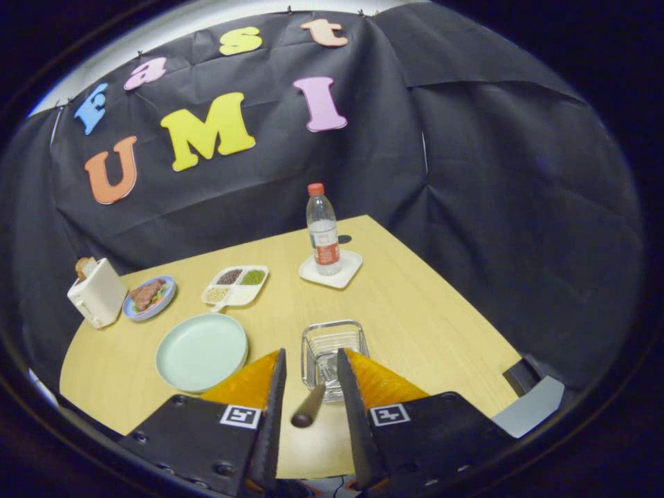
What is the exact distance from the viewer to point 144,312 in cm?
40.3

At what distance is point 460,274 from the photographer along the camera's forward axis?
0.925 meters

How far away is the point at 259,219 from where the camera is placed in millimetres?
885

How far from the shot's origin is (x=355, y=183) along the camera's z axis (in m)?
0.927

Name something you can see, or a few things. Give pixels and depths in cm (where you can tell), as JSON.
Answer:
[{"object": "water bottle", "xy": [323, 231]}, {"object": "divided dish", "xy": [235, 286], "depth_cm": 50.9}, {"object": "white coaster", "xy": [342, 275], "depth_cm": 50.7}, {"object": "brown utensil handle", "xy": [308, 409]}, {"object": "pale green plate", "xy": [201, 351], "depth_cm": 32.9}, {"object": "wire cutlery holder", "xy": [332, 353]}]

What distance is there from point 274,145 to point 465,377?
3.172ft

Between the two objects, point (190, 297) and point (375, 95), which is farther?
point (375, 95)

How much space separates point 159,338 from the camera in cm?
35.9

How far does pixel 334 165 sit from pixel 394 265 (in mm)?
581

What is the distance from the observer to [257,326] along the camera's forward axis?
39.7cm

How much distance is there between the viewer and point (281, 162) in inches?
31.75

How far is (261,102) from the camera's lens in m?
0.663

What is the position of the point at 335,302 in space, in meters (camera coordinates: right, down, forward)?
(0.007, 0.123, 0.437)

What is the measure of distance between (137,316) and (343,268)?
1.893 ft

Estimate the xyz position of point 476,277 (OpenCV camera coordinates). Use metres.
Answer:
(0.653, 0.141, 0.836)

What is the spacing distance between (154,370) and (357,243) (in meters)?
0.651

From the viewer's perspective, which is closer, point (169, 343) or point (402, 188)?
point (169, 343)

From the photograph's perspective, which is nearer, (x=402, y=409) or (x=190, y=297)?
(x=402, y=409)
